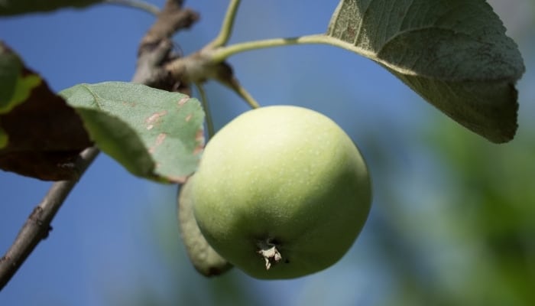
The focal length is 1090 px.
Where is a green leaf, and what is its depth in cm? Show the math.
Location: (142, 128)
Endpoints: (63, 91), (199, 154)
Apparent span = sqrt((199 - 63)^2 + (154 - 91)^2) = 150 px
Actual span ≈ 4.3 cm
Distance = focal length * actual span / apparent span = 1090 * 4.3 / 150 = 31.2 cm
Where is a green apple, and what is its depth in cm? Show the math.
Location: (280, 193)
Endpoints: (193, 199), (369, 185)
Apparent span = sqrt((369 - 193)^2 + (199 - 185)^2) = 177 px
Actual span ≈ 6.1 cm
Distance = focal length * actual span / apparent span = 1090 * 6.1 / 177 = 37.6 cm
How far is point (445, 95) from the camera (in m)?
0.36
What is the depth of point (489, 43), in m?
0.36
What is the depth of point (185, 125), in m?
0.32
